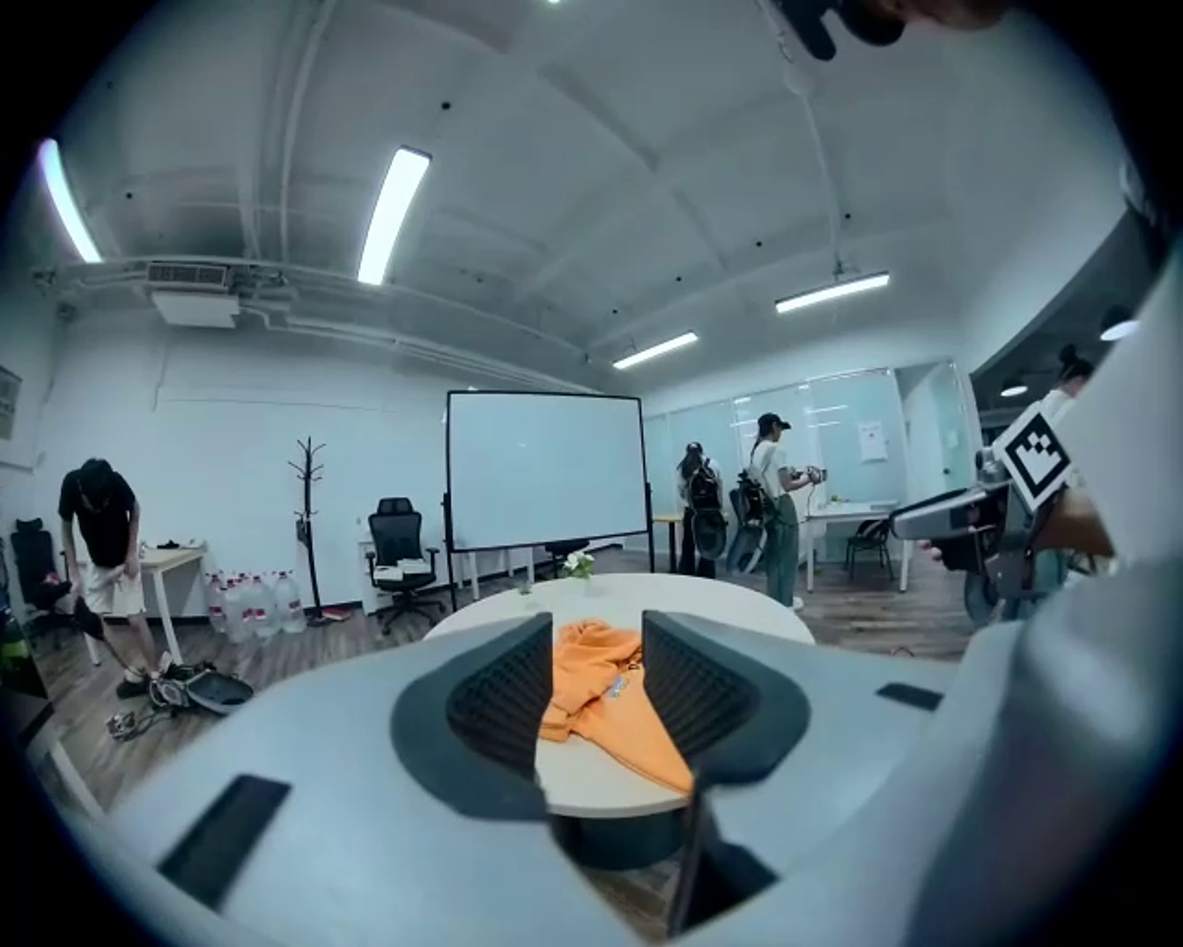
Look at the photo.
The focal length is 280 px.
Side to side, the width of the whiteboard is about 1.17 meters.
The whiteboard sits 1.58 meters from the camera.
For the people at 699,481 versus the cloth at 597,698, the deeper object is the people.
